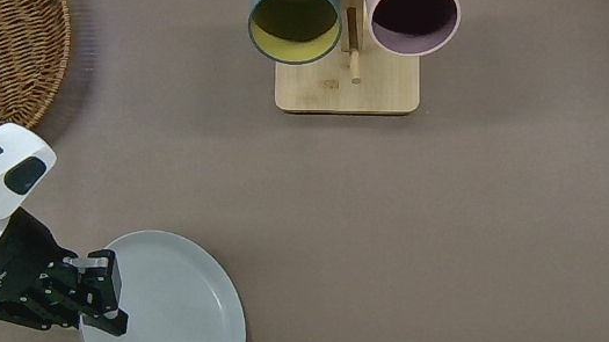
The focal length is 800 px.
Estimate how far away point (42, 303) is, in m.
0.701
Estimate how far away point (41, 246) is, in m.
0.652
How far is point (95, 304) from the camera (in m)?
0.718
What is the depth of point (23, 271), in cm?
63.9
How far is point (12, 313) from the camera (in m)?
0.715
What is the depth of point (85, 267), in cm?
67.9
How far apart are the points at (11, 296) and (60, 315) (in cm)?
8.1
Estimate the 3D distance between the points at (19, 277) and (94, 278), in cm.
6.2
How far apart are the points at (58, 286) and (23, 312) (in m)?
0.066
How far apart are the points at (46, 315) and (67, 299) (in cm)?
3.5
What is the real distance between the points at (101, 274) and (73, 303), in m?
0.048
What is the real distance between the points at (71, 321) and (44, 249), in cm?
10.7
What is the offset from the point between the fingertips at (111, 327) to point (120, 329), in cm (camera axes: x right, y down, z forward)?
1.3, -0.1, -1.7
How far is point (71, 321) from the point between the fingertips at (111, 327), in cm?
4.5
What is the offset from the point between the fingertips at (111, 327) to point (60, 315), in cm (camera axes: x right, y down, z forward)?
-3.0, -1.9, -4.8
